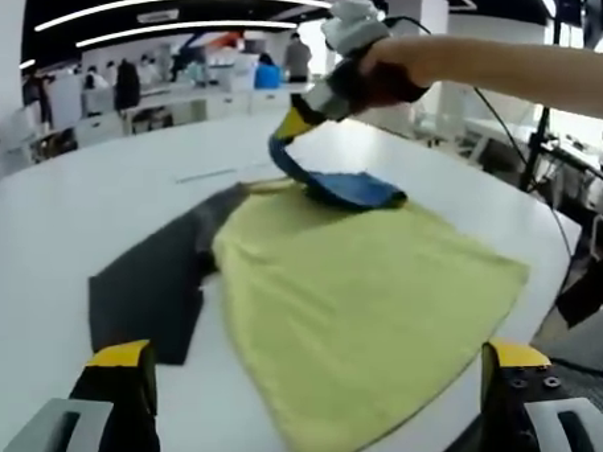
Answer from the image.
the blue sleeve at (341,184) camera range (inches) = 19.9
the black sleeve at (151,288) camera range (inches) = 10.9
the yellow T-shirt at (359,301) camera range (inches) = 10.7
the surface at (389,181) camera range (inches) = 21.6
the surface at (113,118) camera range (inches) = 66.0
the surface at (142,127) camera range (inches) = 147.4
